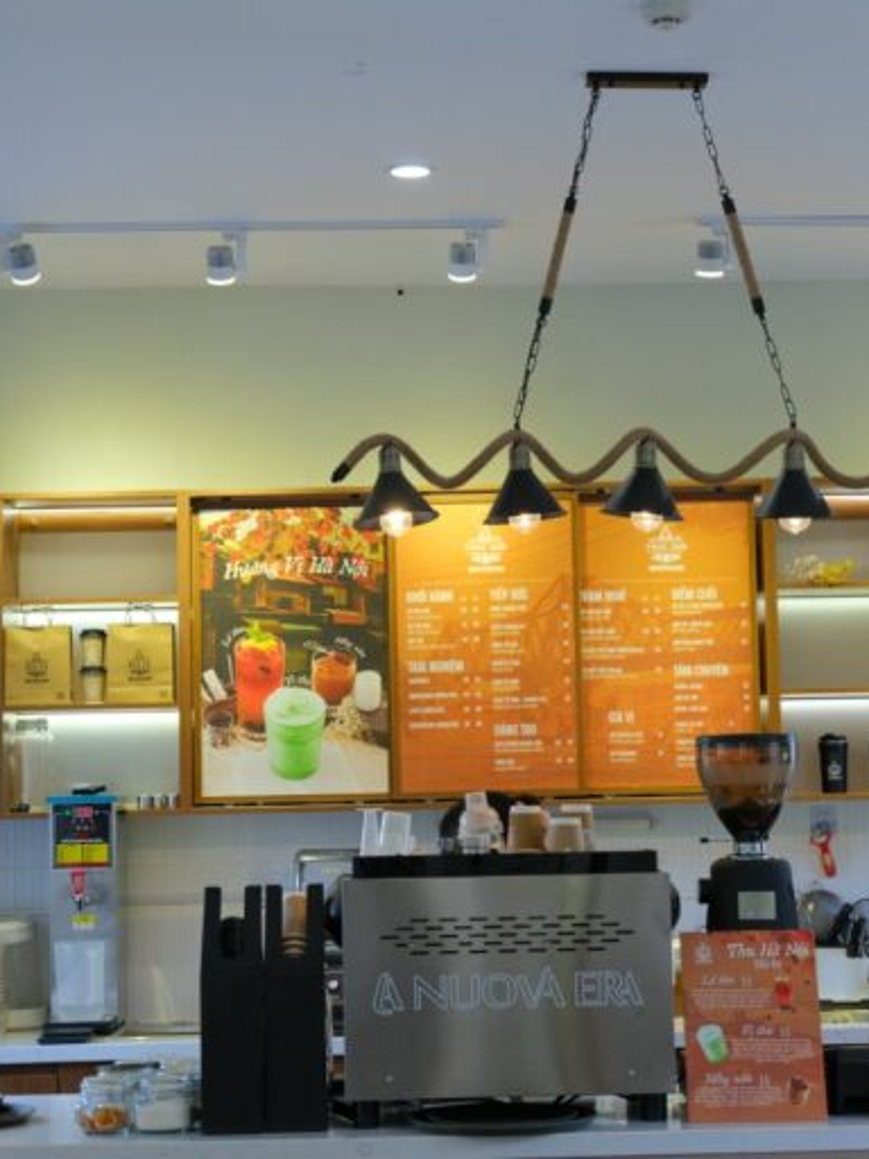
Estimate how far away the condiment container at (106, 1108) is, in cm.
460.0
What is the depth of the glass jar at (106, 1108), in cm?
460.0
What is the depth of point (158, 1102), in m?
4.545
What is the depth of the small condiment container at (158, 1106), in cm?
460.1
